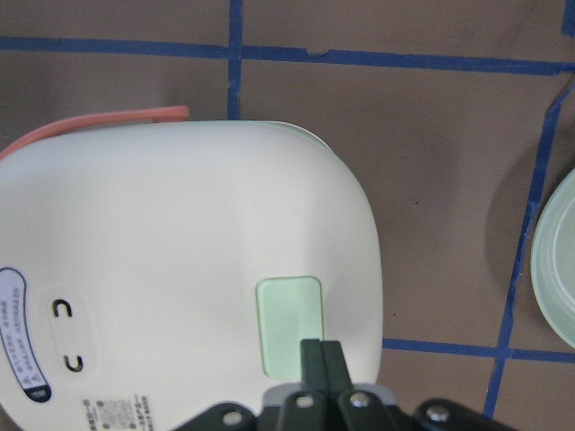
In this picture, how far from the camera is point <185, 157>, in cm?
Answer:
approximately 15.8 centimetres
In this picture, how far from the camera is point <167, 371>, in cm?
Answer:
approximately 17.1 centimetres
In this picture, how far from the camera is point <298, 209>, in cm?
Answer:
approximately 15.8 centimetres
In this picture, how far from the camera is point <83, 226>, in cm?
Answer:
approximately 15.8 centimetres
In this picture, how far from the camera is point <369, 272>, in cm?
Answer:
approximately 17.0 centimetres
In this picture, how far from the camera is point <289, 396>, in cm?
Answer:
approximately 11.7 centimetres
